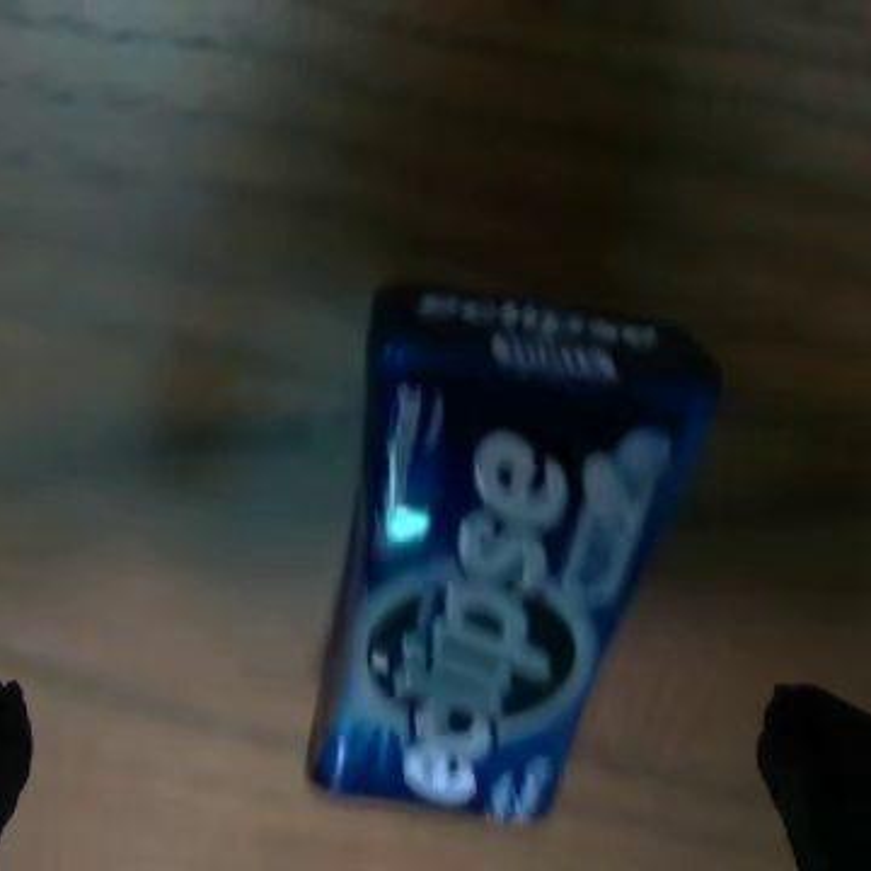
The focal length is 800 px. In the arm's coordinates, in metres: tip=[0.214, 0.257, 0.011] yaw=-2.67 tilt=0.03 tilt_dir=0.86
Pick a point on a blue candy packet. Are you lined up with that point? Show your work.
Blue candy packet: at (516, 581)
Spot straight below the gripper: (405, 678)
Offset right in the image ≈ 0.013 m
Offset up in the image ≈ 0.016 m
Image right, in the arm's axes = (cos(yaw), sin(yaw)) = (cos(-2.67), sin(-2.67)) = (-0.891, -0.454)
Image up, in the arm's axes = (-sin(yaw), cos(yaw)) = (0.454, -0.891)
Move = offset right × image right + offset up × image up = 0.013 × (-0.891, -0.454) + 0.016 × (0.454, -0.891) = (-0.004, -0.020) m
Goal = tip + move = (0.214, 0.257) + (-0.004, -0.020) = (0.210, 0.237) m
Distance to move = √((-0.004)² + (-0.020)²) = 0.02040 m
Lined up (within 0.02 m)? 0.02040 ≥ 0.02, so no
